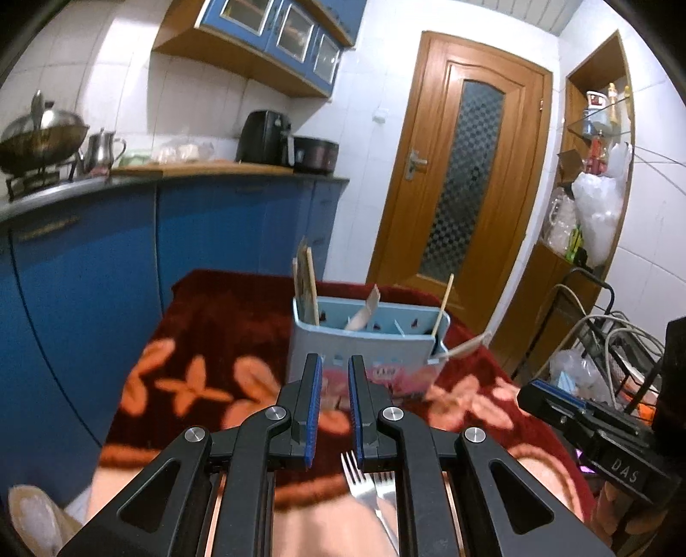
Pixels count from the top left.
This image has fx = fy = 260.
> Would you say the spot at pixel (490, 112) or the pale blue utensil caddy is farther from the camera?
the spot at pixel (490, 112)
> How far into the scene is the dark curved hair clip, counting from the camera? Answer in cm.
not visible
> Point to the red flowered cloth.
(201, 317)
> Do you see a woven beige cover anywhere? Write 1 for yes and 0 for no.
0
